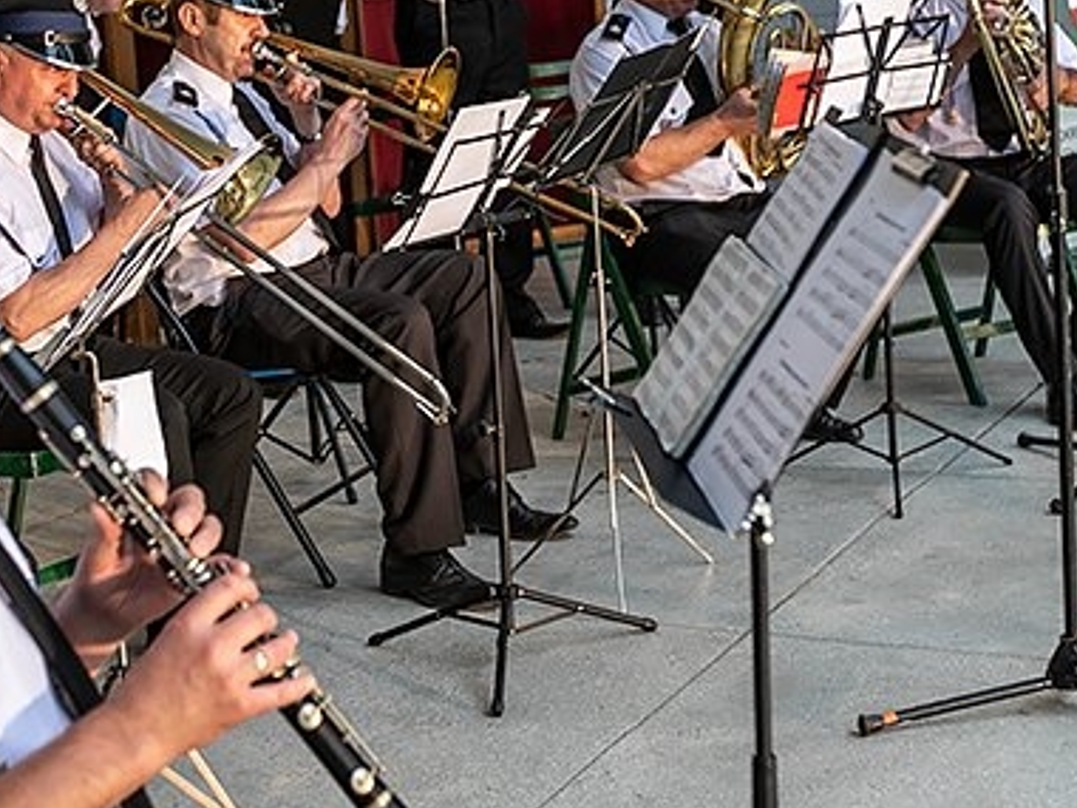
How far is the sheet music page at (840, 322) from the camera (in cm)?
257.4
